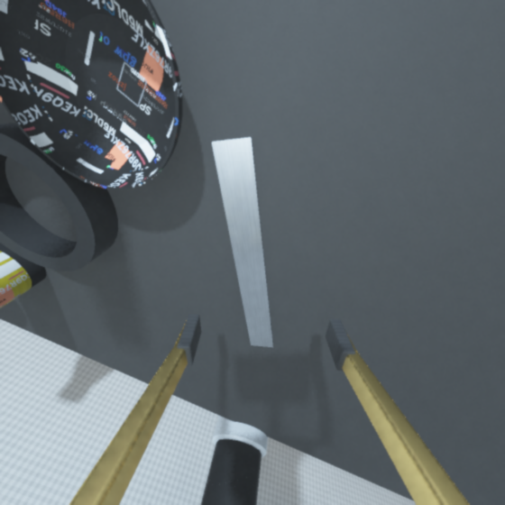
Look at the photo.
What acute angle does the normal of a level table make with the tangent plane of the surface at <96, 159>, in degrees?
41°.
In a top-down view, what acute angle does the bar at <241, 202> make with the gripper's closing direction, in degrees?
81°.
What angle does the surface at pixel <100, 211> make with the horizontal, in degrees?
90°.
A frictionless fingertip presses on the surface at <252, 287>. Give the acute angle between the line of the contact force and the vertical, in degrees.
0°.
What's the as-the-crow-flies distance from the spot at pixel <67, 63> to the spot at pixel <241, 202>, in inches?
5 inches.
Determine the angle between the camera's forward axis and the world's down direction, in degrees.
35°.
